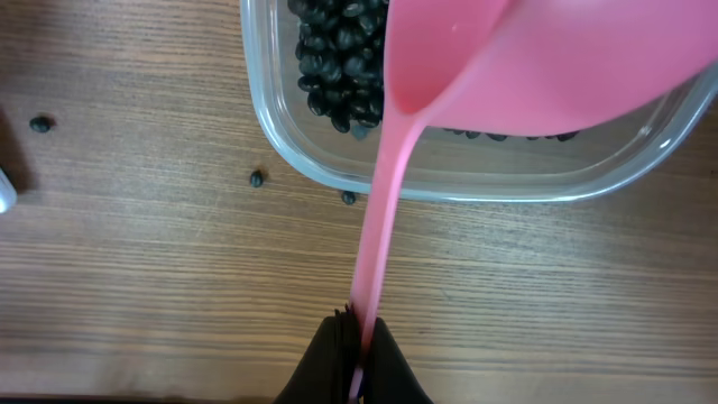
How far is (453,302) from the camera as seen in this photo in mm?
294

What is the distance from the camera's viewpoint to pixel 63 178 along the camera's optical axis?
0.23m

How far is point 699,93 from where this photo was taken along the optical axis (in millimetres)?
125

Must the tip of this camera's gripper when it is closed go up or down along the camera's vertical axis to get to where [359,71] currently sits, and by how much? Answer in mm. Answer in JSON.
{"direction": "up", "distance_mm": 86}

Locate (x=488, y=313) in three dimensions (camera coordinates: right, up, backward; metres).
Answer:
(0.111, -0.094, -0.303)

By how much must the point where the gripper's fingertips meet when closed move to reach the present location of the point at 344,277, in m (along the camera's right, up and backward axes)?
(-0.008, -0.023, -0.183)

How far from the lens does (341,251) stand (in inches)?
10.35

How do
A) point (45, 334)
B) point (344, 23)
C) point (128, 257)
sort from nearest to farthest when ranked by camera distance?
point (344, 23) → point (128, 257) → point (45, 334)

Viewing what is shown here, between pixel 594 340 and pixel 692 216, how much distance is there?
0.14 meters

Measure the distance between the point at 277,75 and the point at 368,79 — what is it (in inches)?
1.49

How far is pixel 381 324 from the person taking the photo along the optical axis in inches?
3.32

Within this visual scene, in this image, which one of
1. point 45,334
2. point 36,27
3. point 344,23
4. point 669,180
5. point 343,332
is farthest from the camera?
point 45,334

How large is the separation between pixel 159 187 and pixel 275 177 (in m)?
0.08

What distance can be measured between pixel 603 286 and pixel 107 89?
0.37 metres

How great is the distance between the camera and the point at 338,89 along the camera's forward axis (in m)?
0.15

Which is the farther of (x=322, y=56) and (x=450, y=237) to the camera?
(x=450, y=237)

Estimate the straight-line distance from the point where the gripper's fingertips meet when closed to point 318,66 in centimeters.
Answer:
9.8

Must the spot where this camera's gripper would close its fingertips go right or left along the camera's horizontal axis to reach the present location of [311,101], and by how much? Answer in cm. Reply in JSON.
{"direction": "left", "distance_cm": 1.9}

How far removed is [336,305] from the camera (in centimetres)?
29.6

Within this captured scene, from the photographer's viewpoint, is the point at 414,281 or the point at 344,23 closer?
the point at 344,23

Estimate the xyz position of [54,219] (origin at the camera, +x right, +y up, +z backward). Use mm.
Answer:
(-206, -12, -247)

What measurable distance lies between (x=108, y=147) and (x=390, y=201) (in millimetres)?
205

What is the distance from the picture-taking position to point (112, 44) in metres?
0.18

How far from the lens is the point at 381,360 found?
67mm

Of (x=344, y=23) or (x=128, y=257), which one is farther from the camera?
(x=128, y=257)

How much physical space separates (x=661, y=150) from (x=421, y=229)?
5.56 inches

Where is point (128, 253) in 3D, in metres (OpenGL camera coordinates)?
(-0.166, -0.038, -0.264)
